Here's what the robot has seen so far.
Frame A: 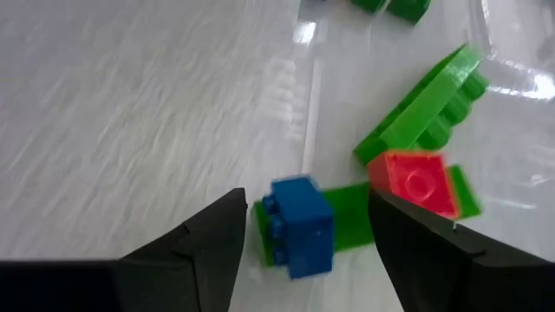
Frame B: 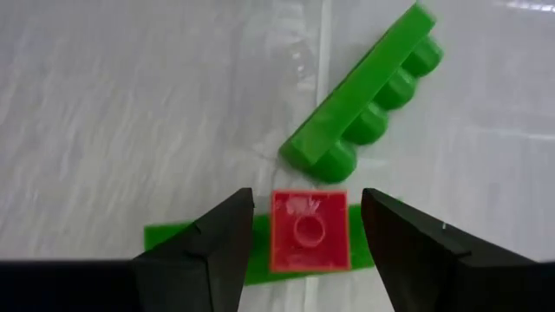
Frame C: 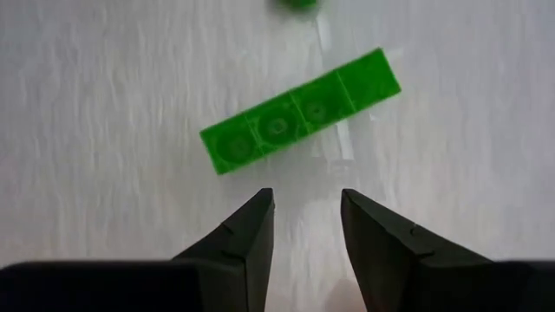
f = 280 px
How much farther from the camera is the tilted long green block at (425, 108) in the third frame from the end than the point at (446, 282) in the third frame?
5.5 inches
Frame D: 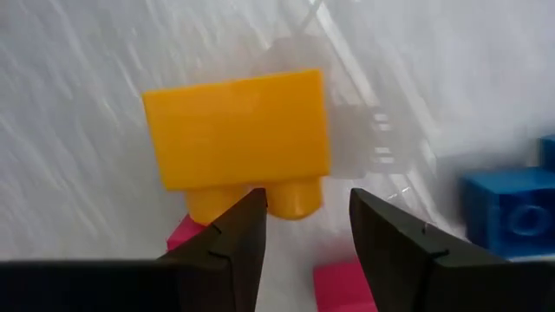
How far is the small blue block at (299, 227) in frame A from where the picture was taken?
Around 4.3 inches
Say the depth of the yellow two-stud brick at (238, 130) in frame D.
Around 3.9 inches
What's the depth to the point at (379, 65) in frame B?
Around 6.5 inches
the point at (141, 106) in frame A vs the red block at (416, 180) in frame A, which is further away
The point at (141, 106) in frame A
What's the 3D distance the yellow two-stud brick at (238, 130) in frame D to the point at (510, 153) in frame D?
Around 4.9 inches
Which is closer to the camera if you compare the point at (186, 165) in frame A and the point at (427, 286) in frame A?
The point at (427, 286) in frame A
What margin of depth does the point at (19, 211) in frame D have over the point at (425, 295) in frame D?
Around 3.6 inches
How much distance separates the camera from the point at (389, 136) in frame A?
Around 6.9 inches
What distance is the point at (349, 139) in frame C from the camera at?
Around 8.4 inches
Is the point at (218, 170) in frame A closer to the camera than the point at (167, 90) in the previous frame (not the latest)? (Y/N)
Y
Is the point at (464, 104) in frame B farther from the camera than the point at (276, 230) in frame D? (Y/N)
Y
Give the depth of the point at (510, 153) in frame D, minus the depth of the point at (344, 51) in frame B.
-3.0 inches
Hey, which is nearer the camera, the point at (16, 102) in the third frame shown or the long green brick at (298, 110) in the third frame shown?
The long green brick at (298, 110) in the third frame shown
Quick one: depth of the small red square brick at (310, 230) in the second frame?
Around 4.4 inches
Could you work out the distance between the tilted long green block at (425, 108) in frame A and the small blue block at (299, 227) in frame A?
Around 5.3 inches
